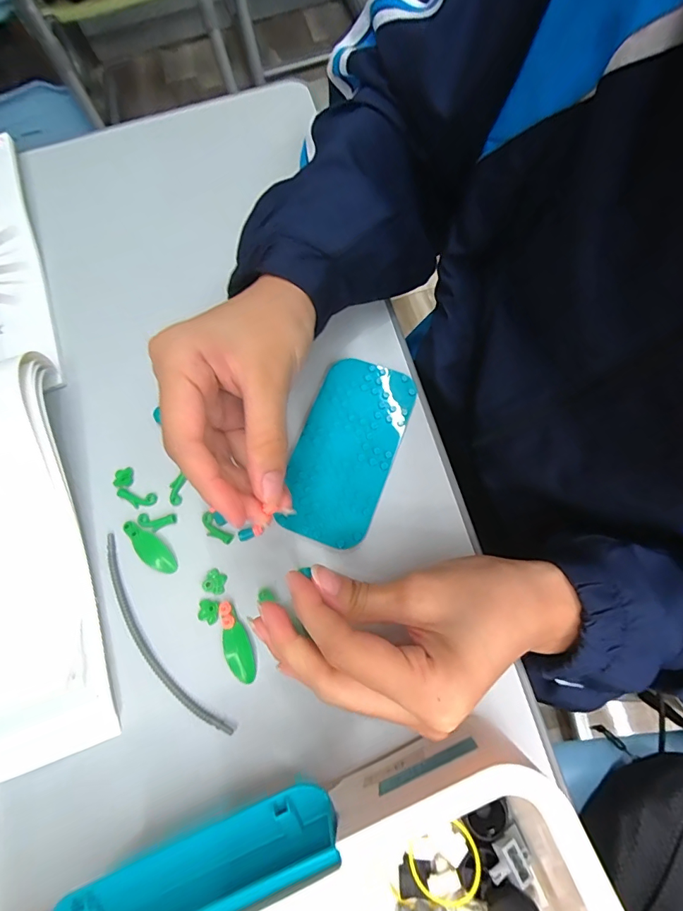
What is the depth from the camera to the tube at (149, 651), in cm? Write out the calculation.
Edges: (107, 541), (230, 735)
Physical size parallel to the image plane ~ 14.0 cm
Size in pixels = sqrt((230 - 107)**2 + (735 - 541)**2) = 230 px
Focal length ~ 430 px
Distance from the camera = focal length * physical size / size in pixels = 430 * 14.0 / 230 = 26.2 cm
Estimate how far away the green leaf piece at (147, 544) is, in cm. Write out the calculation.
Edges: (125, 523), (174, 572)
Physical size parallel to the image plane ~ 4.5 cm
Size in pixels = sqrt((174 - 125)**2 + (572 - 523)**2) = 69 px
Distance from the camera = focal length * physical size / size in pixels = 430 * 4.5 / 69 = 28.0 cm
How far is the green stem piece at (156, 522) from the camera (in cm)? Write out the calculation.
Edges: (136, 521), (177, 521)
Physical size parallel to the image plane ~ 2.7 cm
Size in pixels = 177 - 136 = 41 px
Distance from the camera = focal length * physical size / size in pixels = 430 * 2.7 / 41 = 28.3 cm
